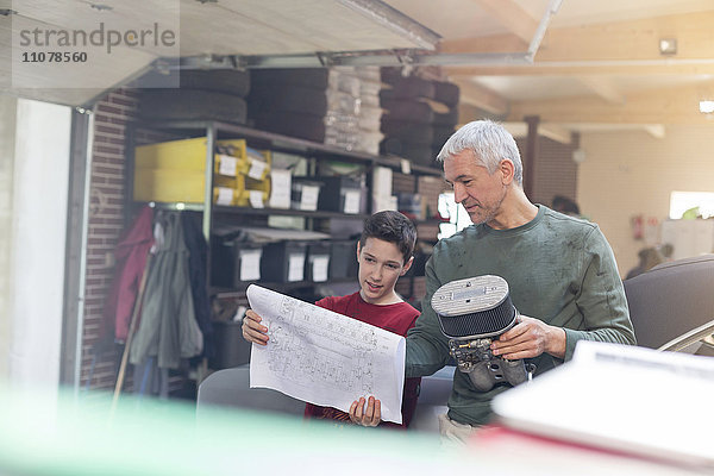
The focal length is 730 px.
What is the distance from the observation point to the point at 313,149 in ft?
18.6

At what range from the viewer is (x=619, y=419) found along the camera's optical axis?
53cm

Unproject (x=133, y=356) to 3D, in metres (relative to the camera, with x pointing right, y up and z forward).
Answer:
(-1.36, -0.72, 4.43)

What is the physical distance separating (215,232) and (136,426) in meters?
4.13

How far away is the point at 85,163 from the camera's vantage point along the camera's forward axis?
4430 millimetres

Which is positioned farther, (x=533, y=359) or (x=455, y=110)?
(x=455, y=110)

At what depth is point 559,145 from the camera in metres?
15.4

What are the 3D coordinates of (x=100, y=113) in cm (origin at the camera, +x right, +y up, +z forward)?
(-164, 79, 466)

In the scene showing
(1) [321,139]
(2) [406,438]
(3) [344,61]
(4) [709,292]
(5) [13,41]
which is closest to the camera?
(2) [406,438]

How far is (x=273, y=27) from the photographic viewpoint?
3.39m

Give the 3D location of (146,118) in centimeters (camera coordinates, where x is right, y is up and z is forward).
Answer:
(-139, 79, 483)

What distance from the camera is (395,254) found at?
103 inches

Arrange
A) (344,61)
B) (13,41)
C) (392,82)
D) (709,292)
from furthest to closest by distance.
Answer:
(392,82), (344,61), (13,41), (709,292)

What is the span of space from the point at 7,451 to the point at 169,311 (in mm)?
3825

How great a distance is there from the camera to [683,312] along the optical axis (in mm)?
2551

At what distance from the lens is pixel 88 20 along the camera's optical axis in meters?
3.05

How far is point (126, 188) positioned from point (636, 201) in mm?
11763

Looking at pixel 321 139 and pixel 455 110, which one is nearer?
pixel 321 139

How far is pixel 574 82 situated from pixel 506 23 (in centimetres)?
665

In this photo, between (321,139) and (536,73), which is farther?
(536,73)

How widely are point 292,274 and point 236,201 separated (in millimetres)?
743

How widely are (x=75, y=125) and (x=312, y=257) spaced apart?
1912 mm

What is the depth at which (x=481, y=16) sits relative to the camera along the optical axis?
16.1 ft
